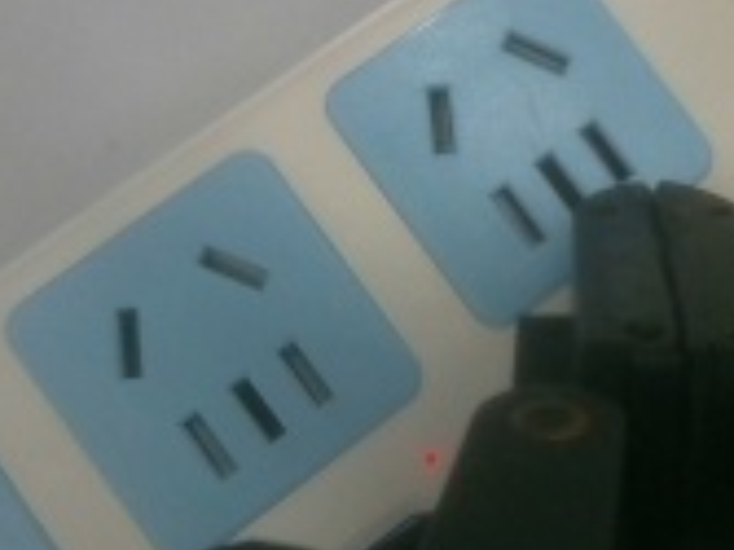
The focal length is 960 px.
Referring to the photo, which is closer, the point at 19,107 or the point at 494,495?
the point at 494,495

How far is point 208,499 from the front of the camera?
0.111 metres

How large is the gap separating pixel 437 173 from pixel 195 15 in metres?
0.055

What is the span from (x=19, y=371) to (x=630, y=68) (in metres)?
0.076

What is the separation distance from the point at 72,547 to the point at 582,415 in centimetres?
6.5

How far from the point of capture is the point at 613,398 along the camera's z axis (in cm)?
7.5

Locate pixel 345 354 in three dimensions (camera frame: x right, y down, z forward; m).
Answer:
(-0.002, 0.009, 0.110)

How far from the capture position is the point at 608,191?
109 mm

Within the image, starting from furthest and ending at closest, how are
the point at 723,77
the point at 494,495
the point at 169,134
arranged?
the point at 169,134 > the point at 723,77 > the point at 494,495

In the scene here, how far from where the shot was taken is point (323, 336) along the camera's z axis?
4.35 inches

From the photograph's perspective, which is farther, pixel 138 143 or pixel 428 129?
pixel 138 143

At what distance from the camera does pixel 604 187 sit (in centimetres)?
10.8

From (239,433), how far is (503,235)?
0.119ft

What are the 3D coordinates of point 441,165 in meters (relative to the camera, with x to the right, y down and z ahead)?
(0.009, -0.013, 0.110)

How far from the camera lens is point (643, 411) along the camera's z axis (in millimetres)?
75

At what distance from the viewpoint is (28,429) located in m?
0.114

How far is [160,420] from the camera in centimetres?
11.2

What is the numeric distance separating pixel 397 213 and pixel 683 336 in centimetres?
4.4

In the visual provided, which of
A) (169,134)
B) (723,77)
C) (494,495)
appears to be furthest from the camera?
(169,134)

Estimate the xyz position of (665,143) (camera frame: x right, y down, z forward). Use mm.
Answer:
(35, -15, 108)

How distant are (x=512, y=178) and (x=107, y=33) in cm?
7.0

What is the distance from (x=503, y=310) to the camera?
0.108 metres

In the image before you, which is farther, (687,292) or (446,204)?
(446,204)
